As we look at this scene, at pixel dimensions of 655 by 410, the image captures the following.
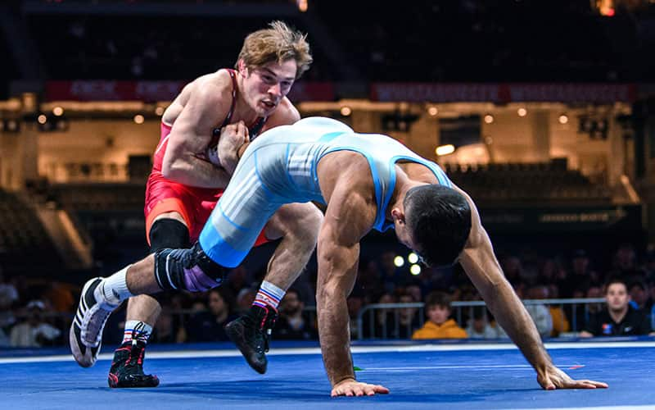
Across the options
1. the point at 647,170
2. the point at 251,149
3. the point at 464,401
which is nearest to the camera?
the point at 464,401

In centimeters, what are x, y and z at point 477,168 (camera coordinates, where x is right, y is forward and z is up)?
(290, 1873, 70)

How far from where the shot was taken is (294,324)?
725 cm

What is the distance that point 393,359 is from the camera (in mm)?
4609

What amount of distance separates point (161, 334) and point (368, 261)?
439 centimetres

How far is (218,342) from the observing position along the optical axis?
672 cm

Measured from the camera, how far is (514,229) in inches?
655

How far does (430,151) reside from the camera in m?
22.6

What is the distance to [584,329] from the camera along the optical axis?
6984 millimetres

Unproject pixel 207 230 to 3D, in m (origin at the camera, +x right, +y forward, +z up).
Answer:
(-0.40, 3.25, -0.09)

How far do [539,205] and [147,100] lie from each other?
276 inches

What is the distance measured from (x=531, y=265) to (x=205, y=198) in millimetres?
8698

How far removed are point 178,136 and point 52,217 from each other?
41.7 ft

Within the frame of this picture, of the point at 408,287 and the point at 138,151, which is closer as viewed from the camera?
the point at 408,287

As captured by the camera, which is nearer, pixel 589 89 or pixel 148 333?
pixel 148 333

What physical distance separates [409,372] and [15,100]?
55.3ft

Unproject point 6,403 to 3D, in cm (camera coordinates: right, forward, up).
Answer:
(-96, 292, -59)

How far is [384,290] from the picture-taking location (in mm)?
9000

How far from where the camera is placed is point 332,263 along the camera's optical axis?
2760 millimetres

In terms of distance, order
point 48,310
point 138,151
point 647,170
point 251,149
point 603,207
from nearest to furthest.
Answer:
1. point 251,149
2. point 48,310
3. point 603,207
4. point 647,170
5. point 138,151

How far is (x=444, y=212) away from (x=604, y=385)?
760 mm

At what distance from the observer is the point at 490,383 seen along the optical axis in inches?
126

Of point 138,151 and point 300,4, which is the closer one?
point 300,4
